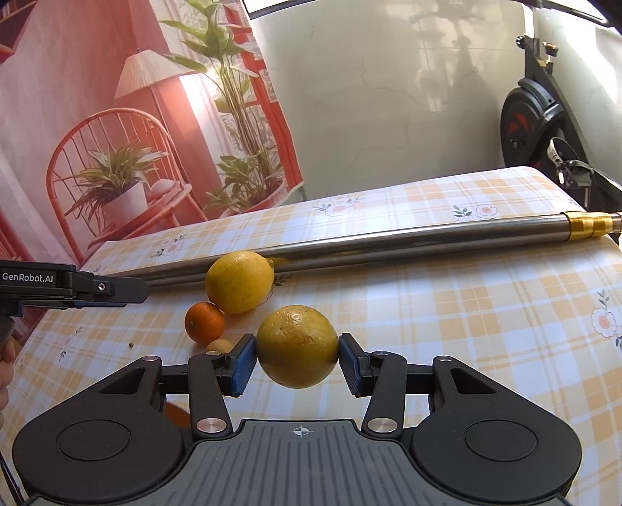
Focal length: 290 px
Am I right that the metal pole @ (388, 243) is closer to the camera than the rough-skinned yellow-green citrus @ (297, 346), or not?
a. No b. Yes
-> a
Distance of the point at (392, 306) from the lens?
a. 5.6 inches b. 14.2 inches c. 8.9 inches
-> c
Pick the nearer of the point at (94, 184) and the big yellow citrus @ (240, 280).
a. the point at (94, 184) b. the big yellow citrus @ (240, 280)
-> b
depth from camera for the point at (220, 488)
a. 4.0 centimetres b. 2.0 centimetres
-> a
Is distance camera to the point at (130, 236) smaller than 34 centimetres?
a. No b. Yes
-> a
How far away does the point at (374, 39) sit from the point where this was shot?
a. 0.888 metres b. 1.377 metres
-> a
